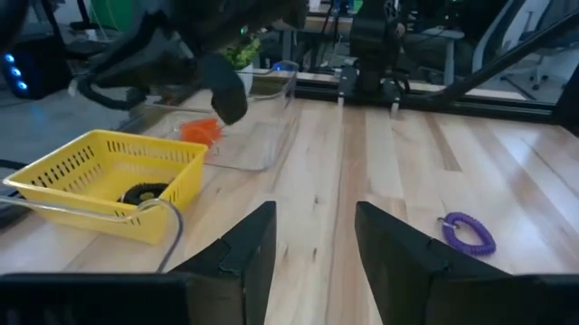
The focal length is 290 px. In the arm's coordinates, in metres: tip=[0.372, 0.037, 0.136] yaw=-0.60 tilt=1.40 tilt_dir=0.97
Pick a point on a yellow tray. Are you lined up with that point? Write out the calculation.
Yellow tray: at (81, 177)
Going straight down, the gripper lands: below the picture
Error right in the picture ~ -0.251 m
Error up in the picture ~ 0.195 m
Picture right, in the arm's axes = (cos(yaw), sin(yaw)) = (cos(-0.60), sin(-0.60)) = (0.825, -0.565)
Picture up, in the arm's axes = (-sin(yaw), cos(yaw)) = (0.565, 0.825)
Move = error right * picture right + error up * picture up = -0.251 * (0.825, -0.565) + 0.195 * (0.565, 0.825) = (-0.097, 0.303) m
Goal = tip + move = (0.372, 0.037) + (-0.097, 0.303) = (0.275, 0.340) m
Distance to move = sqrt((-0.097)**2 + 0.303**2) = 0.318 m
Lined up (within 0.02 m)? 0.318 >= 0.02, so no
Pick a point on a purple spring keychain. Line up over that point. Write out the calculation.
Purple spring keychain: at (483, 249)
Going straight down, the gripper lands: below the picture
Error right in the picture ~ 0.172 m
Error up in the picture ~ 0.117 m
Picture right, in the arm's axes = (cos(yaw), sin(yaw)) = (cos(-0.60), sin(-0.60)) = (0.825, -0.565)
Picture up, in the arm's axes = (-sin(yaw), cos(yaw)) = (0.565, 0.825)
Move = error right * picture right + error up * picture up = 0.172 * (0.825, -0.565) + 0.117 * (0.565, 0.825) = (0.208, -0.001) m
Goal = tip + move = (0.372, 0.037) + (0.208, -0.001) = (0.580, 0.036) m
Distance to move = sqrt(0.208**2 + (-0.001)**2) = 0.208 m
Lined up to begin with (within 0.02 m)? 0.208 >= 0.02, so no
